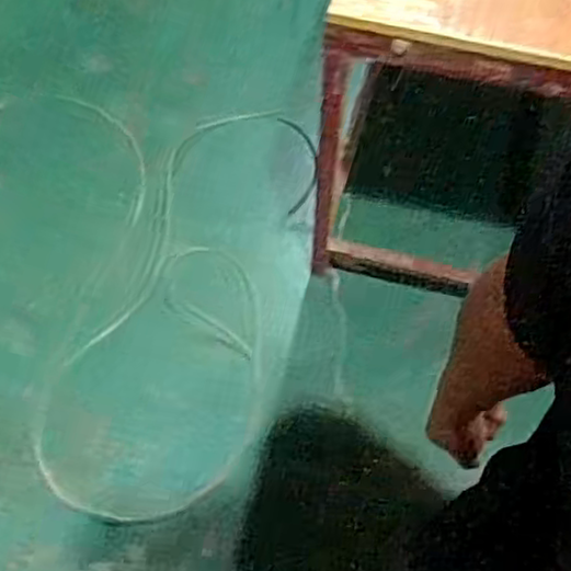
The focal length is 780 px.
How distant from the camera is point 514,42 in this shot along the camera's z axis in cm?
112.6

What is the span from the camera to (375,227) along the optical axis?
1.772 m

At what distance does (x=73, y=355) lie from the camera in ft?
5.962

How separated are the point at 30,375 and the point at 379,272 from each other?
0.849m

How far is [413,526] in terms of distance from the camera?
5.207 feet

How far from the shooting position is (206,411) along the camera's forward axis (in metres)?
1.737

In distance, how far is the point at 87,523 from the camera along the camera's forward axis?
1.626m

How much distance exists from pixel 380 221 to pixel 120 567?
0.929 metres

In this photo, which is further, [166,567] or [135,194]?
[135,194]

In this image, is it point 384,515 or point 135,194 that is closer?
point 384,515

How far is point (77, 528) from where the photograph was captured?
162.4 cm

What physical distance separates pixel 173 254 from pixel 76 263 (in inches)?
9.28

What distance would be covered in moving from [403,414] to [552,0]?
930 mm

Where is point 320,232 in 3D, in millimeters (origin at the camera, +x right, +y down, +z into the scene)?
(87, -129, 1923)

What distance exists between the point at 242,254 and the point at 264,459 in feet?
1.642

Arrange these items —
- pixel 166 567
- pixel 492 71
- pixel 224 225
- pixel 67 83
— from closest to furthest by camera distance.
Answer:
pixel 492 71 → pixel 166 567 → pixel 224 225 → pixel 67 83

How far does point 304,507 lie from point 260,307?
1.567 ft

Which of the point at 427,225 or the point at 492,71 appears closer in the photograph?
the point at 492,71

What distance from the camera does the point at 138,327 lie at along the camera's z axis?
1844 mm

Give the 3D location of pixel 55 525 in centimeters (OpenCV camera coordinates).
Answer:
(-48.5, 50.6, 164.3)

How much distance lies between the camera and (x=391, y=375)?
178.7cm

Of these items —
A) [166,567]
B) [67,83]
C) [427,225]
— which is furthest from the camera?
[67,83]

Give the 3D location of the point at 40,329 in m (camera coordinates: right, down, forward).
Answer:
(-0.572, 0.103, 1.830)
